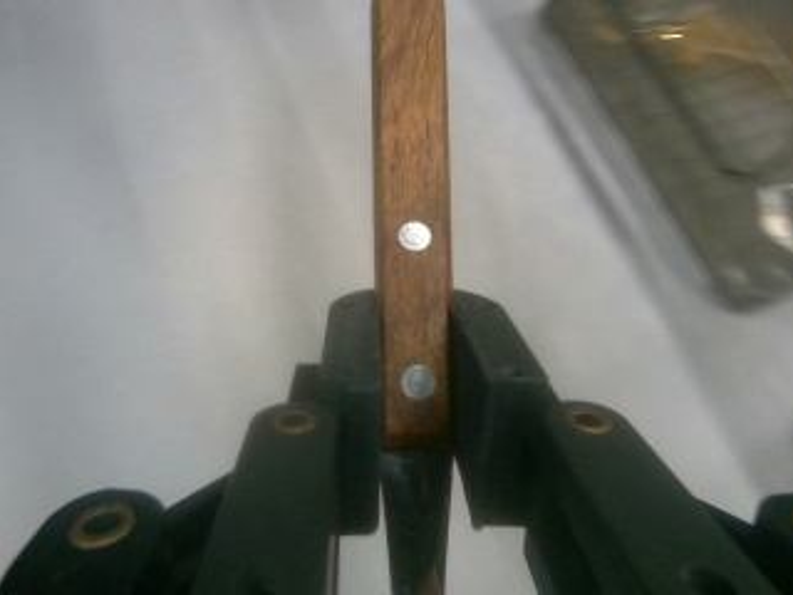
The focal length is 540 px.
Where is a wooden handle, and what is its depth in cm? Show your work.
Position in the image: (410, 83)
Endpoints: (375, 224), (449, 223)
Span in pixels = sqrt((449 - 375)**2 + (224 - 223)**2) = 74 px
Actual span ~ 1.2 cm
Depth = focal length * actual span / span in pixels = 540 * 1.2 / 74 = 8.8 cm
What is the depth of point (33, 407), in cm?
16.0
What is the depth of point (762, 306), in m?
0.185
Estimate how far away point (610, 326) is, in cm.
18.0
